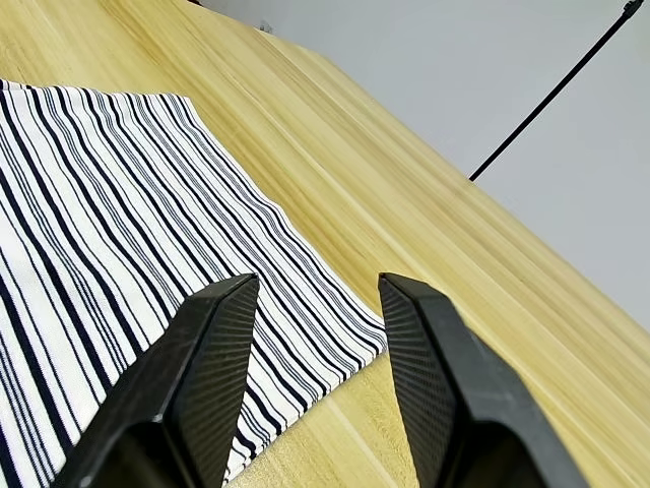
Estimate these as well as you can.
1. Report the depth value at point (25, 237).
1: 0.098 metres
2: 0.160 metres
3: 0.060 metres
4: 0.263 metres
2: 0.160 metres
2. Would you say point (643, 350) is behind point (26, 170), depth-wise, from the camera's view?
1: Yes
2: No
1: Yes
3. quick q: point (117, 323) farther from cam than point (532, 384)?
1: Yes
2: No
2: No
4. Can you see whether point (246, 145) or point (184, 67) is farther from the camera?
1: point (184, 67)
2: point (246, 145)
1: point (184, 67)
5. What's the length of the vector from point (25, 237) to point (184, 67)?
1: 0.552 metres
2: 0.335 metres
2: 0.335 metres
